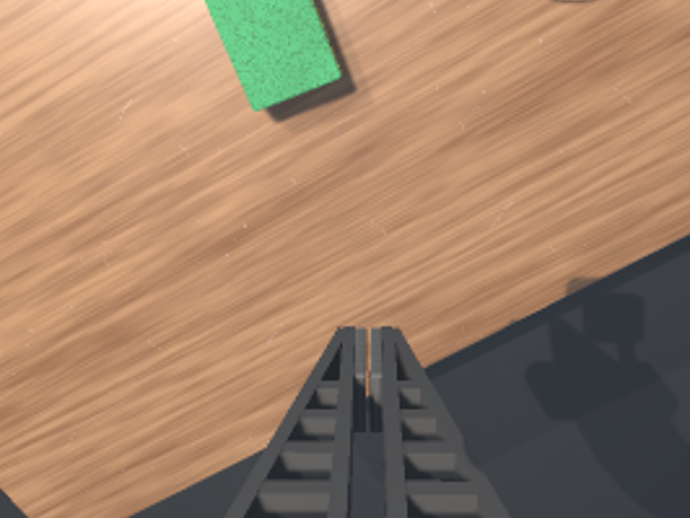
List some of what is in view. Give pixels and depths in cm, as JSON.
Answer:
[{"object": "sponge", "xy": [268, 19], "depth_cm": 36.7}]

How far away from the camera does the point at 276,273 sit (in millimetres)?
460

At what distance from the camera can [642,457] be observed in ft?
4.21

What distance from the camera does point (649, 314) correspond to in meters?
1.17

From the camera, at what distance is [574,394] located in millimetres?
1230

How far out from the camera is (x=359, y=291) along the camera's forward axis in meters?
0.47

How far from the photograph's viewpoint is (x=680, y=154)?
1.402 ft
